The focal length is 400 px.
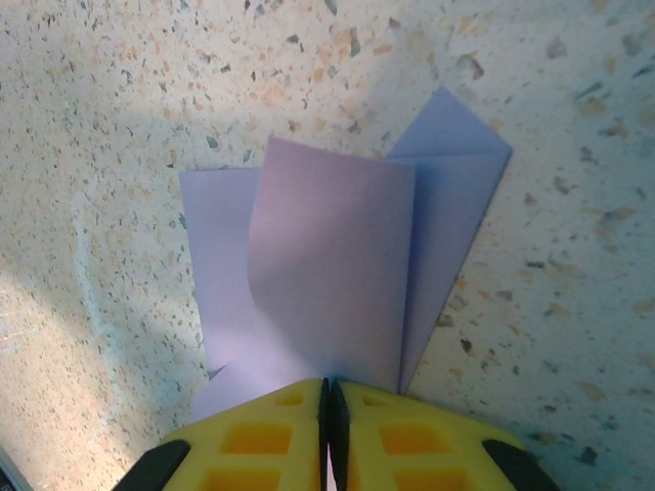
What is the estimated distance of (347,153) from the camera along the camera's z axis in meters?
0.077

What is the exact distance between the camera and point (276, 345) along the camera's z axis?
103 mm

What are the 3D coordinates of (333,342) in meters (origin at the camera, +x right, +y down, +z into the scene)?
(0.001, 0.021, 0.091)

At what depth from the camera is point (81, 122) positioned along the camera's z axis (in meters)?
0.137

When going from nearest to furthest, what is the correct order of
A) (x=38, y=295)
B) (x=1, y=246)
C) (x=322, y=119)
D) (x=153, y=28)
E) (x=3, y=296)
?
(x=322, y=119), (x=153, y=28), (x=38, y=295), (x=1, y=246), (x=3, y=296)

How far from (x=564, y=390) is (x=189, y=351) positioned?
0.105 metres

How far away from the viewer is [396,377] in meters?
0.081

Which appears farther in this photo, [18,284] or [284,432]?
[18,284]

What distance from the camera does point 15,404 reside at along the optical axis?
289mm

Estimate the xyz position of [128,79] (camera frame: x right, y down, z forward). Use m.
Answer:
(-0.058, -0.049, 0.115)

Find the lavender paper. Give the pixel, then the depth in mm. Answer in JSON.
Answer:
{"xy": [328, 266], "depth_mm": 87}

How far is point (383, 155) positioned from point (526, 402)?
4.9 cm

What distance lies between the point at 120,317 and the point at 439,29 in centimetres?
14.6

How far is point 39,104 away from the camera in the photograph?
0.507 ft

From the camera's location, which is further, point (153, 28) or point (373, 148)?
point (153, 28)

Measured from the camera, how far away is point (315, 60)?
77 mm

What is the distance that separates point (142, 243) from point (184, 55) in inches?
2.42

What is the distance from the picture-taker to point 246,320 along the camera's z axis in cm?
10.8
